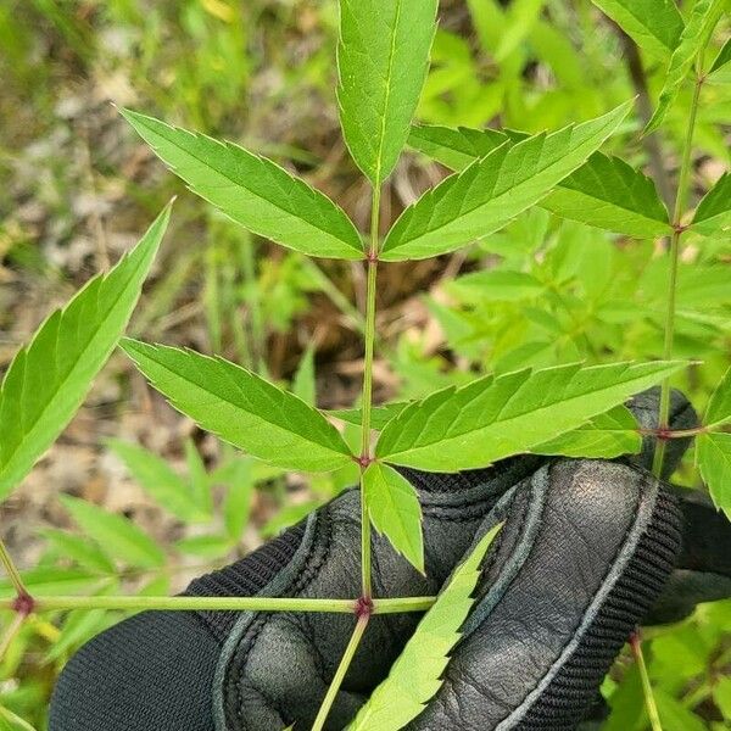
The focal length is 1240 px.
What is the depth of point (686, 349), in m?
0.362
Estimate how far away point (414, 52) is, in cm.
23.8
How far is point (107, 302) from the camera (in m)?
0.240
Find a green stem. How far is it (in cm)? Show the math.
Pixel: (368, 395)
Opposite edges: (364, 596), (375, 187)
Apparent size = sqrt((375 - 364)**2 + (596 - 187)**2) = 409 px
True size ~ 8.6 cm
Distance = focal length * true size / apparent size = 1240 * 8.6 / 409 = 26.1 cm
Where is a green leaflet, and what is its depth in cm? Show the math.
Pixel: (509, 414)
Opposite edges: (375, 451), (682, 363)
Apparent size = sqrt((682 - 375)**2 + (451 - 363)**2) = 319 px
True size ~ 6.4 cm
Distance = focal length * true size / apparent size = 1240 * 6.4 / 319 = 24.9 cm
